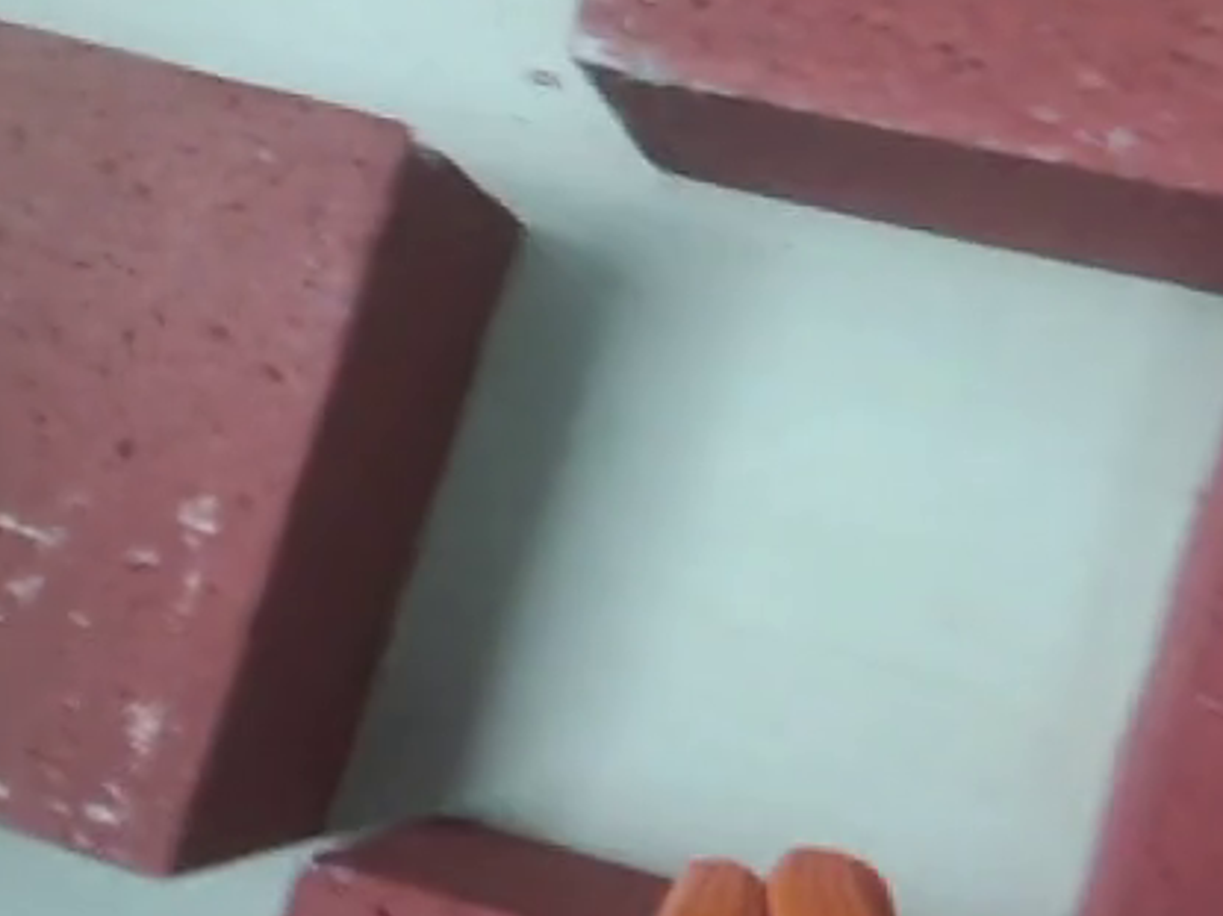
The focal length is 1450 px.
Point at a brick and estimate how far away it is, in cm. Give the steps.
Location: (166, 310)
Edge pixels: (1, 820), (188, 74)
Span in the image = sqrt((188 - 1)**2 + (820 - 74)**2) = 769 px
True span ~ 11.7 cm
Distance = focal length * true span / span in the image = 1450 * 11.7 / 769 = 22.1 cm
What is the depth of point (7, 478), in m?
0.22
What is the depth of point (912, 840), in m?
0.24
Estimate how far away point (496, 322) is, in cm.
26.2
